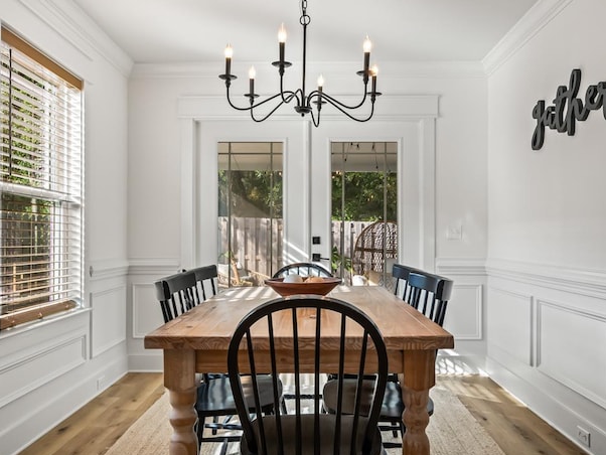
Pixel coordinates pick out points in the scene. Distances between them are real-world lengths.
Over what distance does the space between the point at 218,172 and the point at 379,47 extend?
162 centimetres

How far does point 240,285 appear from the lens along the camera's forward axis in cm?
424

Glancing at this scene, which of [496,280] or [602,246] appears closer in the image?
[602,246]

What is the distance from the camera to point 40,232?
2.92 m

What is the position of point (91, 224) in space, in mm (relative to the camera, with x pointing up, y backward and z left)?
(17, -3448, 1438)

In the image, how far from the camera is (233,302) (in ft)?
8.33

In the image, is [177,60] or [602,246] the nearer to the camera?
[602,246]

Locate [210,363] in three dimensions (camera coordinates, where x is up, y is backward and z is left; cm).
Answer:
(-47, -177, 32)

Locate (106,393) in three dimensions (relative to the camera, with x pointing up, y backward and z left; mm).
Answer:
(-1154, -3544, 1371)

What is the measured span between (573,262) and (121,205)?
3.18 metres

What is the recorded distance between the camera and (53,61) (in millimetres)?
3023

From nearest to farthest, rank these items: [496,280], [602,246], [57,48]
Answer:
[602,246] → [57,48] → [496,280]

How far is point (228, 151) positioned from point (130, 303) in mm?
1470

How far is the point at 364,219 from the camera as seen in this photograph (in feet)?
13.9

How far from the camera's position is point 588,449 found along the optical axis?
101 inches

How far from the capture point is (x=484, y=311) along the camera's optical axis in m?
4.07

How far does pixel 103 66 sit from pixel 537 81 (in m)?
2.98

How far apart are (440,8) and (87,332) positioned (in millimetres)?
3085

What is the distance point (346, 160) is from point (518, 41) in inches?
59.9

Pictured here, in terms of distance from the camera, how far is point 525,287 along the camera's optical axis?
10.9 ft

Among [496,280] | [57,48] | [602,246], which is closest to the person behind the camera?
[602,246]

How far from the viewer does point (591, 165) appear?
258cm
